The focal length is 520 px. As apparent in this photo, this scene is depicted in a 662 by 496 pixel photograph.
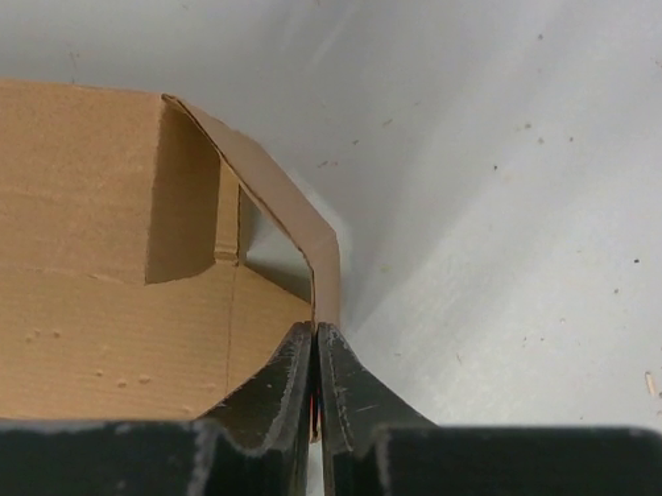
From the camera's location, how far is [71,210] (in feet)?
0.435

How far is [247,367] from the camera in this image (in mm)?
231

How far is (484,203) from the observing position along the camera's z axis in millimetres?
216

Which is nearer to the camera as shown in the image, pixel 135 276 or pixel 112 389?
pixel 135 276

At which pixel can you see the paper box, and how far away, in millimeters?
(24, 247), 133 millimeters

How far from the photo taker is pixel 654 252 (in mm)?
212

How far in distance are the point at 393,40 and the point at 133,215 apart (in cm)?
13.4

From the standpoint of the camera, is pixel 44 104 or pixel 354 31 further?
pixel 354 31

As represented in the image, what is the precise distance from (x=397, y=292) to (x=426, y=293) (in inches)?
0.49

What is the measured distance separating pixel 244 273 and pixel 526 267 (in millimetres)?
121

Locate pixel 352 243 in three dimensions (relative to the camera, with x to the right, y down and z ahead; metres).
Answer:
(0.009, -0.002, 0.222)

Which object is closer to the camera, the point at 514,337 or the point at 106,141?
the point at 106,141

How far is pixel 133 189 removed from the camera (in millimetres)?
132

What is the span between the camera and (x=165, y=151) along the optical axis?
0.444 ft

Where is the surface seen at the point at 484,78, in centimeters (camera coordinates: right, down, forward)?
(6.2, -6.8, 21.2)

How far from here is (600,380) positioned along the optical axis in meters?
0.219

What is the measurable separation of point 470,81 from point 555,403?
14.1 cm

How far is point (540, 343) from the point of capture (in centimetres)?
22.0
